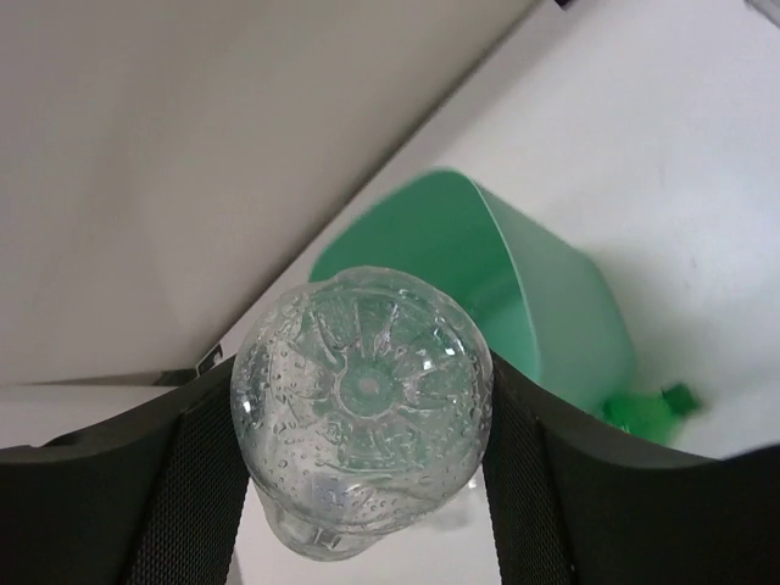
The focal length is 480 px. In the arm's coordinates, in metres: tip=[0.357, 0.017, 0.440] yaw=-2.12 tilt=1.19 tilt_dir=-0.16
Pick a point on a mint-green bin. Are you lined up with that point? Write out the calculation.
Mint-green bin: at (540, 301)
Going straight down, the gripper lands at: (682, 366)
Error right in the picture ≈ -0.034 m
Error up in the picture ≈ 0.042 m
Picture right, in the arm's axes = (cos(yaw), sin(yaw)) = (cos(-2.12), sin(-2.12)) = (-0.522, -0.853)
Picture up, in the arm's axes = (-sin(yaw), cos(yaw)) = (0.853, -0.522)
Move = error right × picture right + error up × picture up = -0.034 × (-0.522, -0.853) + 0.042 × (0.853, -0.522) = (0.054, 0.007) m
New position = tip + move = (0.357, 0.017) + (0.054, 0.007) = (0.411, 0.024) m
Distance to move = √(0.054² + 0.007²) = 0.054 m
Lined up (within 0.02 m)? 0.054 ≥ 0.02, so no
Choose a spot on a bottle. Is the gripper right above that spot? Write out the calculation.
Bottle: at (361, 386)
Going straight down, the gripper lands at: (682, 366)
Error right in the picture ≈ 0.028 m, after correcting for the viewing angle (in raw pixels, the point is left of the landing spot)
Error up in the picture ≈ -0.009 m
Picture right, in the arm's axes = (cos(yaw), sin(yaw)) = (cos(-2.12), sin(-2.12)) = (-0.522, -0.853)
Picture up, in the arm's axes = (-sin(yaw), cos(yaw)) = (0.853, -0.522)
Move = error right × picture right + error up × picture up = 0.028 × (-0.522, -0.853) + (-0.009) × (0.853, -0.522) = (-0.022, -0.019) m
New position = tip + move = (0.357, 0.017) + (-0.022, -0.019) = (0.335, -0.002) m
Distance to move = √((-0.022)² + (-0.019)²) = 0.029 m
Lined up (within 0.02 m)? 0.029 ≥ 0.02, so no
